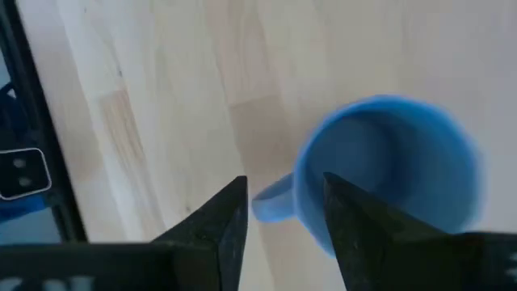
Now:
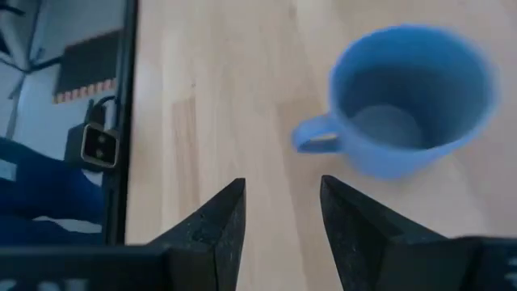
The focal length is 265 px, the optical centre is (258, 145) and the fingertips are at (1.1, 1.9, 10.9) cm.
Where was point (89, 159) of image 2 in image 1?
[14, 197]
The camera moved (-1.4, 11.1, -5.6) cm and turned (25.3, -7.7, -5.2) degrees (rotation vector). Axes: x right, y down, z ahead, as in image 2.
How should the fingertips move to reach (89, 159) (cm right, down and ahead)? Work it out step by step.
In image 1: (14, 197)
Lens distortion: small
Corrected for the turn = (14, 197) rotated by (-25.3, 7.7, 5.2) degrees = (29, 300)
Shift in y = 300 − 159 = 141 px
Pixels from centre = 300 − 145 = 155 px
Depth = (focal length × move down − pixels from centre × move ahead) / shift = (265 × 11.1 − 155 × (-5.6)) / 141 = (2941.5 − (-868)) / 141 = 3809.5 / 141 = 27.0 cm
Right of the camera ≈ -17.5 cm
Down from the camera ≈ 1.4 cm
Offset = (right, down, depth) − fingertips = (-17.5, 1.4, 27.0) − (1.1, 1.9, 10.9) = (-18.6, -0.5, 16.1) cm
If I closed now, would that point be between the fingertips? no
